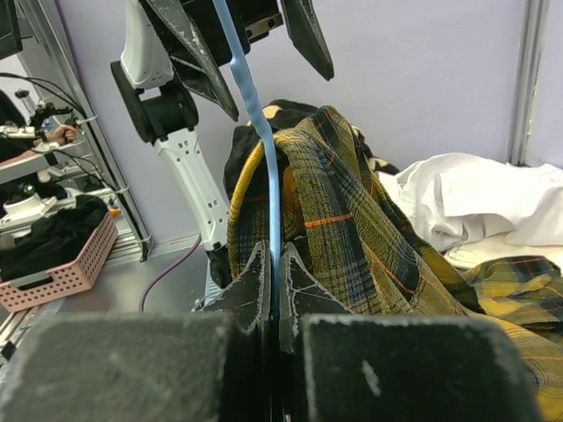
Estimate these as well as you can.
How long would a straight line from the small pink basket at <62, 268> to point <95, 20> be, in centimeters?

Around 51.0 cm.

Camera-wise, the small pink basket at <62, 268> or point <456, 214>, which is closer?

Point <456, 214>.

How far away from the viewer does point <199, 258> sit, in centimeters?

Around 81.1 cm.

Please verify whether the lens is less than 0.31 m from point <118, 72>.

Nope.

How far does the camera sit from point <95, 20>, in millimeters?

Around 652 mm.

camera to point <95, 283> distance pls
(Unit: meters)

Around 0.812 m.

